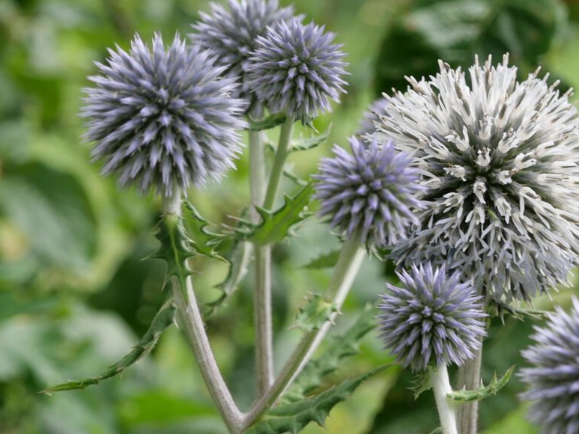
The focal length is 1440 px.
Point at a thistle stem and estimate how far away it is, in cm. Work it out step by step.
Pixel: (315, 335)
Edges: (248, 427), (361, 243)
Size in pixels = √((361 - 248)² + (427 - 243)²) = 216 px
True size ≈ 4.4 cm
Depth = focal length · true size / size in pixels = 1440 · 4.4 / 216 = 29.3 cm
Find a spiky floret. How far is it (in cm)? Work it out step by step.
Pixel: (499, 178)
Edges: (441, 65), (556, 283)
Size in pixels = √((556 - 441)² + (283 - 65)²) = 246 px
True size ≈ 5.3 cm
Depth = focal length · true size / size in pixels = 1440 · 5.3 / 246 = 31.0 cm
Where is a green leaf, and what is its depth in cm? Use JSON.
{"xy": [470, 19], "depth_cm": 47.7}
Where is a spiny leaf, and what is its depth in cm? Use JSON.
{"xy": [302, 411], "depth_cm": 29.3}
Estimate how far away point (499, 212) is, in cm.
30.0
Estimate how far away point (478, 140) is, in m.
0.305
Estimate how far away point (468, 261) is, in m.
0.299
